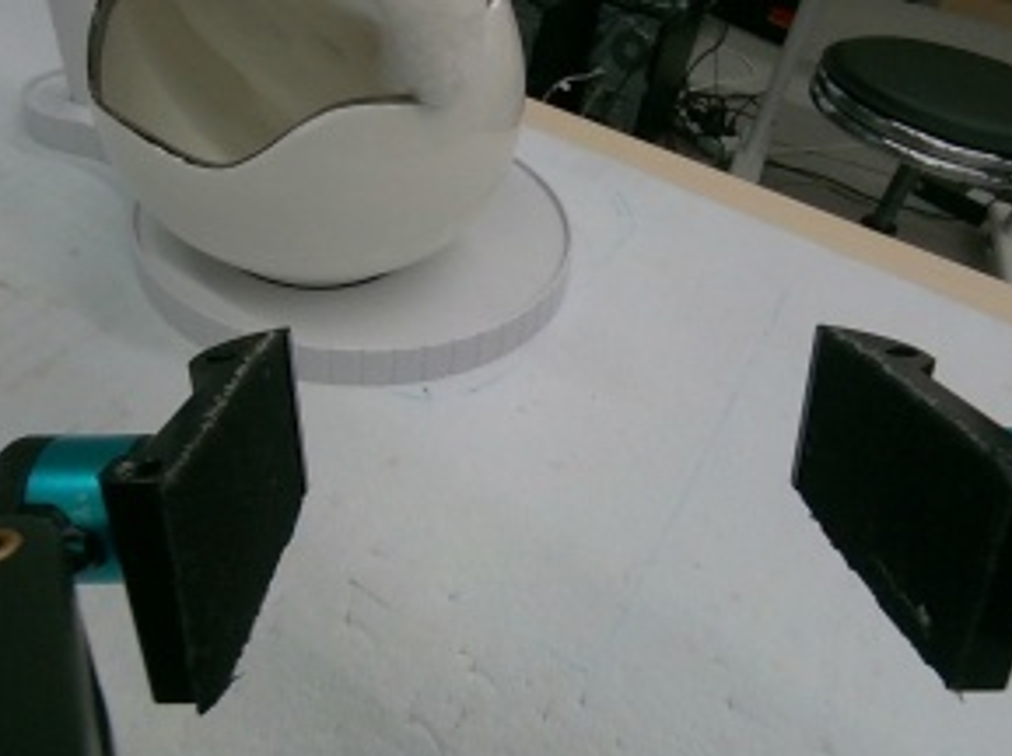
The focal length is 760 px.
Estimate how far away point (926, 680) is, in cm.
20.0
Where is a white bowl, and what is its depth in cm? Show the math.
Location: (306, 183)
Edge pixels: (103, 143), (513, 143)
Span in the image = 513 - 103 = 410 px
True span ≈ 11.9 cm
Distance from the camera = focal length · true span / span in the image = 760 · 11.9 / 410 = 22.1 cm
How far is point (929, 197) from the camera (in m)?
1.845
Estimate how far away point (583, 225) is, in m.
0.335
